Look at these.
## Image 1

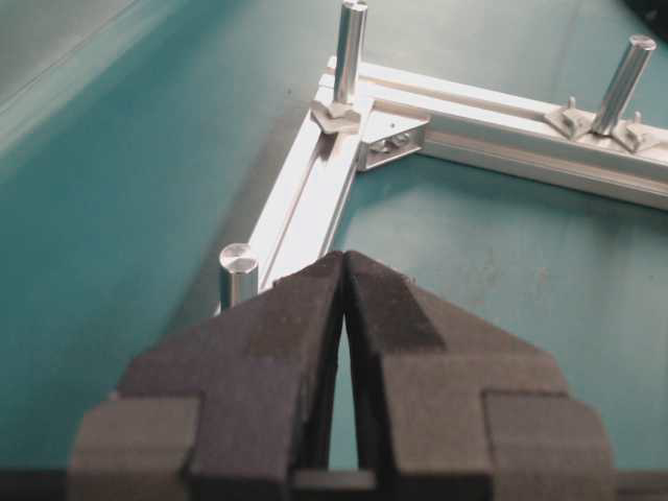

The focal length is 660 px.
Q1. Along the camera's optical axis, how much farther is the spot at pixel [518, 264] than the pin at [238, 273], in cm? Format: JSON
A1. {"result_cm": 12.8}

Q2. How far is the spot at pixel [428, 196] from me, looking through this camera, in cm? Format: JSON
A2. {"result_cm": 34.7}

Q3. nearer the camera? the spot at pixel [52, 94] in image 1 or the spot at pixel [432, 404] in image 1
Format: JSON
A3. {"result": "spot at pixel [432, 404] in image 1"}

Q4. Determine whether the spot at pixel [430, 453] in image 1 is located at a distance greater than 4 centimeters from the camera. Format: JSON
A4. {"result": true}

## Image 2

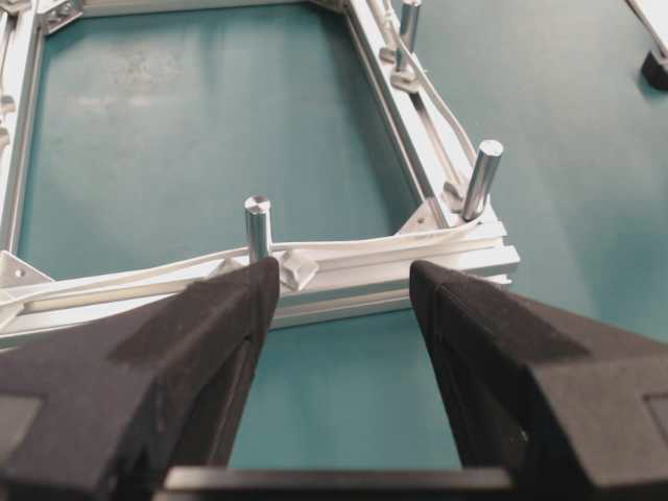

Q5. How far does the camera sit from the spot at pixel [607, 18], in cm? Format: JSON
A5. {"result_cm": 58.9}

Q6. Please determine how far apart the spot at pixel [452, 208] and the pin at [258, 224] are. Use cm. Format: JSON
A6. {"result_cm": 12.7}

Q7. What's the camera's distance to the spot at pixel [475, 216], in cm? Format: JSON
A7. {"result_cm": 37.7}

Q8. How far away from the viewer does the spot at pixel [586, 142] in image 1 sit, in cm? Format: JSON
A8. {"result_cm": 35.0}

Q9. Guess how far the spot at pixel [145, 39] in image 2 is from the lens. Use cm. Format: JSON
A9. {"result_cm": 54.0}

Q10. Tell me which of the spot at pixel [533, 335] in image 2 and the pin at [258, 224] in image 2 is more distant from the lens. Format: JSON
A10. {"result": "pin at [258, 224] in image 2"}

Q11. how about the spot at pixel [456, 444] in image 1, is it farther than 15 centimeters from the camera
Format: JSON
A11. {"result": false}

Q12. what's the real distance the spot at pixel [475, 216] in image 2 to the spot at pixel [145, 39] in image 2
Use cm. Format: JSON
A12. {"result_cm": 32.1}

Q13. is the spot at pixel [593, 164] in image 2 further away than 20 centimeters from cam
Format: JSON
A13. {"result": true}

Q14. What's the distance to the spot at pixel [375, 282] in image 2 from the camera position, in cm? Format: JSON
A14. {"result_cm": 34.8}

